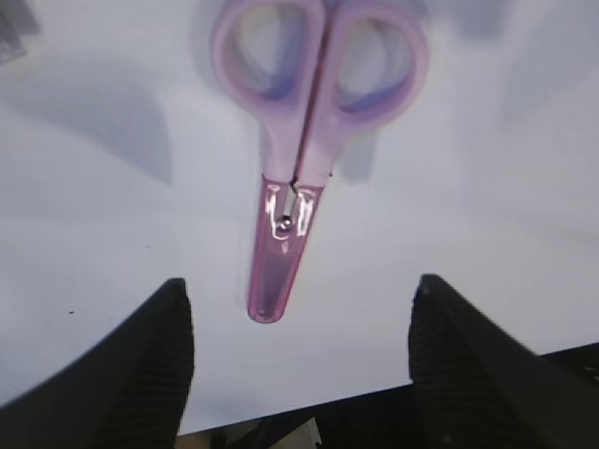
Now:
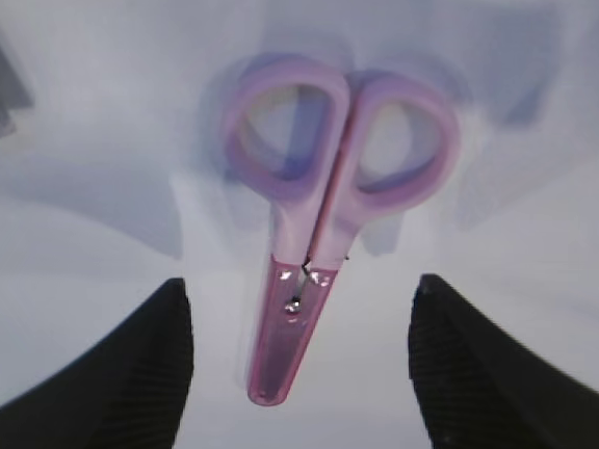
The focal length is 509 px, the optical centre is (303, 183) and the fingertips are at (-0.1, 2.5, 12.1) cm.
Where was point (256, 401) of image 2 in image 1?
[255, 319]
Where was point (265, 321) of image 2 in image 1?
[259, 239]
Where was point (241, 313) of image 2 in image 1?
[238, 233]
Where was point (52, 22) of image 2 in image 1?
out of view
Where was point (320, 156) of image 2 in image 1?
[301, 74]
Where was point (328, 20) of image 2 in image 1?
out of view
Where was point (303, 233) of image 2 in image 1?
[289, 151]
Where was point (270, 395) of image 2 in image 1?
[268, 313]
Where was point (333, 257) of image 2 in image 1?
[317, 173]
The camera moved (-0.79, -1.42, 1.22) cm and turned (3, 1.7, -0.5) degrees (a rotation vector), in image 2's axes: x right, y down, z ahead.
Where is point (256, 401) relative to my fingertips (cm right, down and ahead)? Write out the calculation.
Match in image 1: (255, 319)
Lens distortion: small
Corrected for the turn = (255, 319) rotated by (-3, -1.7, 0.5) degrees = (238, 348)
Disparity in y = 348 - 401 = -53 px
Pixels from centre = 348 - 183 = 165 px
Depth = (focal length × move down - pixels from centre × move ahead) / disparity = (509 × (-1.42) - 165 × 1.22) / (-53) = (-722.78 - 201.3) / (-53) = -924.08 / (-53) = 17.4 cm
Right of the camera = (x - centre x) × depth / focal length = (256 - 303) × 17.4 / 509 = -1.6 cm
Down from the camera = (y - centre y) × depth / focal length = (401 - 183) × 17.4 / 509 = 7.5 cm
Offset = (right, down, depth) - fingertips = (-1.6, 7.5, 17.4) - (-0.1, 2.5, 12.1) = (-1.5, 5.0, 5.3) cm
If I closed now, would that point be between the fingertips? no
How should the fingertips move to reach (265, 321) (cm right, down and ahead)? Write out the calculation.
Match in image 1: (259, 239)
Lens distortion: small
Corrected for the turn = (259, 239) rotated by (-3, -1.7, 0.5) degrees = (243, 266)
Disparity in y = 266 - 321 = -55 px
Pixels from centre = 266 - 183 = 83 px
Depth = (focal length × move down - pixels from centre × move ahead) / disparity = (509 × (-1.42) - 83 × 1.22) / (-55) = (-722.78 - 101.26) / (-55) = -824.04 / (-55) = 15.0 cm
Right of the camera = (x - centre x) × depth / focal length = (265 - 303) × 15.0 / 509 = -1.1 cm
Down from the camera = (y - centre y) × depth / focal length = (321 - 183) × 15.0 / 509 = 4.1 cm
Offset = (right, down, depth) - fingertips = (-1.1, 4.1, 15.0) - (-0.1, 2.5, 12.1) = (-1.0, 1.6, 2.9) cm
If I closed now, would that point be between the fingertips? no
